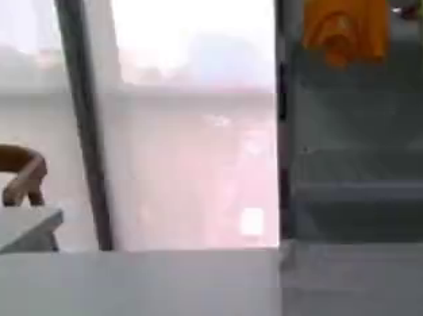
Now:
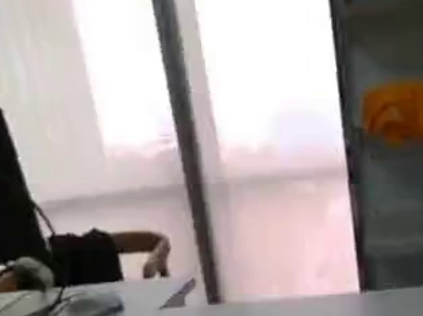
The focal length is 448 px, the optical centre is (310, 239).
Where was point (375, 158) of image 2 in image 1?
[306, 86]
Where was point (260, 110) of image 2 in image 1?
[171, 9]
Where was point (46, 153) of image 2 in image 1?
out of view
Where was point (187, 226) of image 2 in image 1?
[71, 145]
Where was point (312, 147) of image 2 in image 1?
[234, 66]
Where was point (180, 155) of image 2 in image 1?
[65, 57]
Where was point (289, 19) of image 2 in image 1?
out of view
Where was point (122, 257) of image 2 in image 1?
out of view
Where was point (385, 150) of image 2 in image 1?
[320, 78]
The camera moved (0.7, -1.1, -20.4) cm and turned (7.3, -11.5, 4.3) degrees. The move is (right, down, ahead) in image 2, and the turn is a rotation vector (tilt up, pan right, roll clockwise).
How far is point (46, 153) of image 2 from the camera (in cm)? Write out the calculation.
Match in image 1: out of view, so can't triangulate
Depth by eye ≈ 198.0 cm
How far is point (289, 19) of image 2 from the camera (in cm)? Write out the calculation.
Match in image 1: out of view, so can't triangulate
Depth by eye ≈ 169.8 cm
